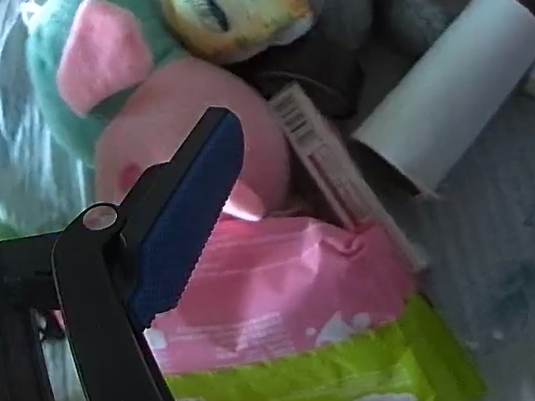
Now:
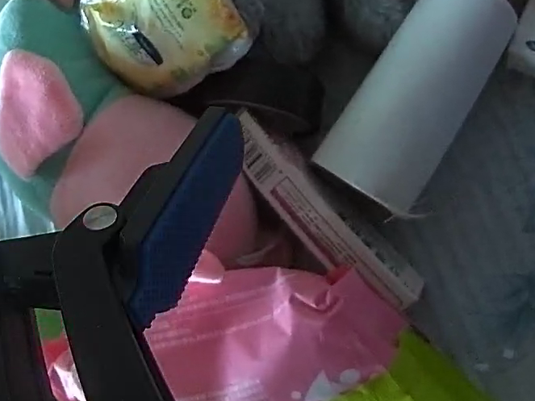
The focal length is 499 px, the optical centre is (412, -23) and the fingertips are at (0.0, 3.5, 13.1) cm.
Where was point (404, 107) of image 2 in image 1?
[440, 101]
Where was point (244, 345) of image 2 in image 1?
[269, 282]
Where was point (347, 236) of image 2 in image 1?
[372, 202]
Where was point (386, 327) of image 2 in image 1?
[398, 283]
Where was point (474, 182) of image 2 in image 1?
[486, 178]
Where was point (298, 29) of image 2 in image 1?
[350, 21]
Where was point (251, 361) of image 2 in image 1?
[275, 295]
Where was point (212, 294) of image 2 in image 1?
[245, 234]
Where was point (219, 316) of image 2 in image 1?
[250, 255]
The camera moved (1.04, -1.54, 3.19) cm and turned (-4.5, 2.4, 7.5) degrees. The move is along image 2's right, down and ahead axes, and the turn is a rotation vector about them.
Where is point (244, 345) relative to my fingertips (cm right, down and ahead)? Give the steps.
Match in image 1: (269, 282)
Lens distortion: too large to triangulate
Estimated depth ≈ 11.7 cm
Right of the camera ≈ -5.2 cm
Down from the camera ≈ 11.4 cm
From the fingertips = (right, down, depth) - fingertips = (-5.2, 11.4, 11.7) - (0.0, 3.5, 13.1) = (-5.2, 7.9, -1.4) cm
Between the fingers? no
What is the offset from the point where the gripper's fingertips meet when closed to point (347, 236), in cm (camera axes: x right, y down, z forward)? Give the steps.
Match in image 1: (372, 202)
Lens distortion: too large to triangulate
Estimated depth ≈ 16.4 cm
Right of the camera ≈ -2.4 cm
Down from the camera ≈ 9.4 cm
From the fingertips = (right, down, depth) - fingertips = (-2.4, 9.4, 16.4) - (0.0, 3.5, 13.1) = (-2.4, 5.9, 3.3) cm
Between the fingers? no
